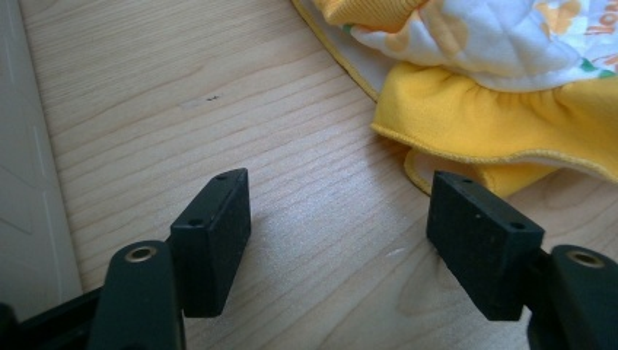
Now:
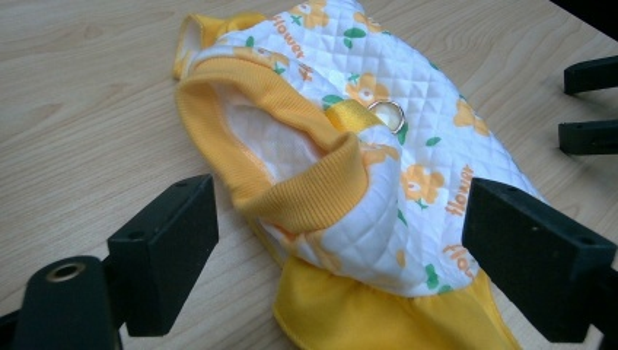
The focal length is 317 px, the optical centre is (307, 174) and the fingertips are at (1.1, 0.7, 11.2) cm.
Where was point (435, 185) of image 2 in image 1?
[566, 17]
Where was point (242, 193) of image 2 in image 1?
[332, 2]
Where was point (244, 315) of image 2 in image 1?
[335, 141]
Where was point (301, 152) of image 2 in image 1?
out of view
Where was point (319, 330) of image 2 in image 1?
[434, 129]
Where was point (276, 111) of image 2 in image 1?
out of view
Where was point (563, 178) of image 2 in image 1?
out of view
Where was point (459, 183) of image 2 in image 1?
[606, 3]
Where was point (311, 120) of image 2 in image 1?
out of view
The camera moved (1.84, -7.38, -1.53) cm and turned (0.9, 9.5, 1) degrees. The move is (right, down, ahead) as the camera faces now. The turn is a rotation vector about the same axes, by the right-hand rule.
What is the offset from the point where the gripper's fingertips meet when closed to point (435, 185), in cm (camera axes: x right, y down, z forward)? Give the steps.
Match in image 1: (566, 17)
Lens distortion: small
Corrected for the turn = (566, 17) rotated by (-0.9, -9.5, -1) degrees = (484, 36)
Parallax in y = 36 − 185 = -149 px
Pixels from centre = 36 − 174 = -138 px
Depth = (focal length × move down − pixels from centre × move ahead) / parallax = (317 × (-7.38) − (-138) × (-1.53)) / (-149) = (-2339.46 − 211.14) / (-149) = -2550.6 / (-149) = 17.1 cm
Right of the camera = (x − centre x) × depth / focal length = (435 − 307) × 17.1 / 317 = 6.9 cm
Down from the camera = (y − centre y) × depth / focal length = (185 − 174) × 17.1 / 317 = 0.6 cm
Offset = (right, down, depth) − fingertips = (6.9, 0.6, 17.1) − (1.1, 0.7, 11.2) = (5.8, -0.1, 5.9) cm
Between the fingers? no
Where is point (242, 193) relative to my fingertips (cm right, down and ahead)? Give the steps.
Match in image 1: (332, 2)
Lens distortion: small
Corrected for the turn = (332, 2) rotated by (-0.9, -9.5, -1) degrees = (276, 8)
Parallax in y = 8 − 193 = -185 px
Pixels from centre = 8 − 174 = -166 px
Depth = (focal length × move down − pixels from centre × move ahead) / parallax = (317 × (-7.38) − (-166) × (-1.53)) / (-185) = (-2339.46 − 253.98) / (-185) = -2593.44 / (-185) = 14.0 cm
Right of the camera = (x − centre x) × depth / focal length = (242 − 307) × 14.0 / 317 = -2.9 cm
Down from the camera = (y − centre y) × depth / focal length = (193 − 174) × 14.0 / 317 = 0.8 cm
Offset = (right, down, depth) − fingertips = (-2.9, 0.8, 14.0) − (1.1, 0.7, 11.2) = (-4.0, 0.1, 2.8) cm
Between the fingers? no
